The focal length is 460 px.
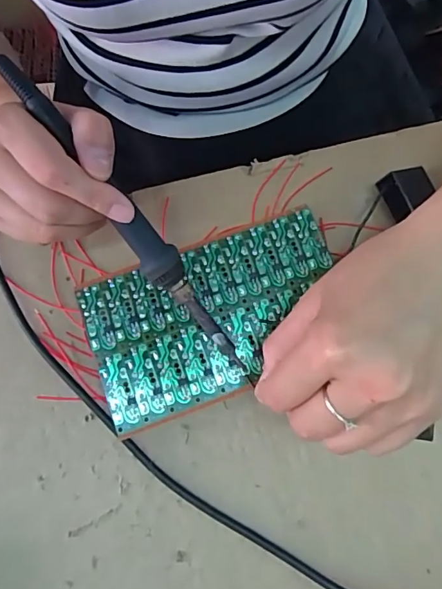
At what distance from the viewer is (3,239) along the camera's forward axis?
303 mm

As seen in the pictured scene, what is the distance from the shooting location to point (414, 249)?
8.37 inches

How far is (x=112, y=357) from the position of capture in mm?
281

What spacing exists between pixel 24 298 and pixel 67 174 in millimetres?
111

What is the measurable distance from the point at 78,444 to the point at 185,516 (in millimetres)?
74

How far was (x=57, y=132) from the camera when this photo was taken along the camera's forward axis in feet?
0.746

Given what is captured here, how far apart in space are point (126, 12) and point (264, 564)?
327 millimetres

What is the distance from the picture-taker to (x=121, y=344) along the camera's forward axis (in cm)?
28.2

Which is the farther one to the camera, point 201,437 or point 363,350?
point 201,437

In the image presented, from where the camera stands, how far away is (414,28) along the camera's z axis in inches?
32.90

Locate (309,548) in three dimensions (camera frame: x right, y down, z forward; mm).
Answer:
(48, 140, 278)

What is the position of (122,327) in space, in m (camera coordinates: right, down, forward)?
(-0.061, 0.020, 0.284)

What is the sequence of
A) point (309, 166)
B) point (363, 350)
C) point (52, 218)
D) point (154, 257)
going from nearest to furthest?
point (363, 350)
point (52, 218)
point (154, 257)
point (309, 166)

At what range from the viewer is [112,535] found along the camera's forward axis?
0.273 meters

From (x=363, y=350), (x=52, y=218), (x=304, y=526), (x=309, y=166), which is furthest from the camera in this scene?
(x=309, y=166)

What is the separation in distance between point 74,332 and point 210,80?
8.65 inches

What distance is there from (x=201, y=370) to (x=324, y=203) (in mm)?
143

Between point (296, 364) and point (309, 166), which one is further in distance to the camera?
point (309, 166)

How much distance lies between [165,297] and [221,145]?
438mm

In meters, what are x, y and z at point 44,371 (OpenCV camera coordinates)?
(-0.110, 0.047, 0.287)

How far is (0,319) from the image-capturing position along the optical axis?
0.960 ft

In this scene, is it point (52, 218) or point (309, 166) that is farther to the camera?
point (309, 166)

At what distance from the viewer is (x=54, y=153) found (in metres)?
0.216
